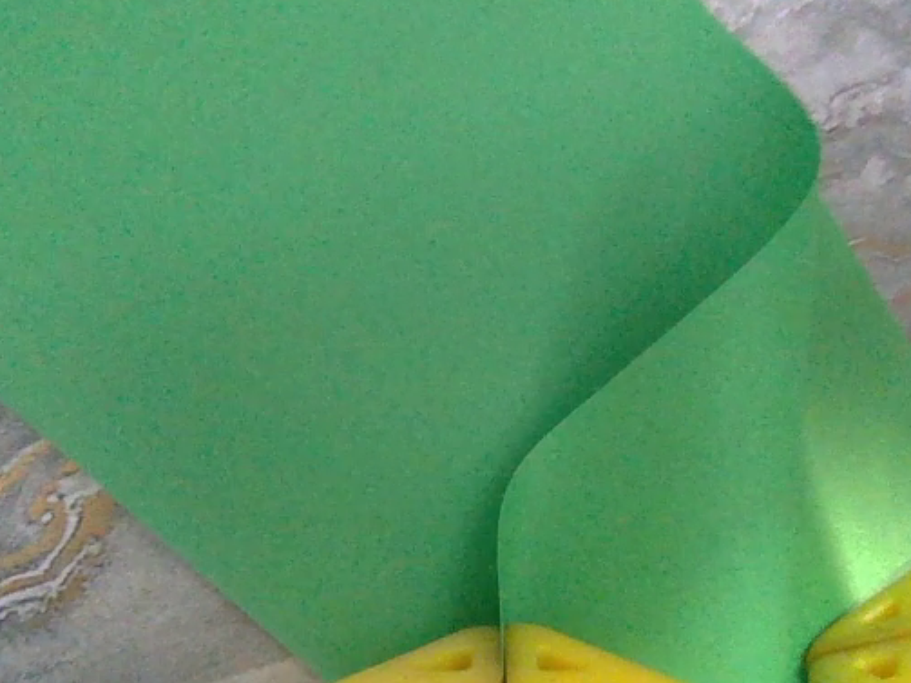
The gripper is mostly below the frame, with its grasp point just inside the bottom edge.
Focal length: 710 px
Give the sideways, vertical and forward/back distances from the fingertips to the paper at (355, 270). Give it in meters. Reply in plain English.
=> Roughly 0.02 m to the left, 0.05 m up and 0.01 m forward.
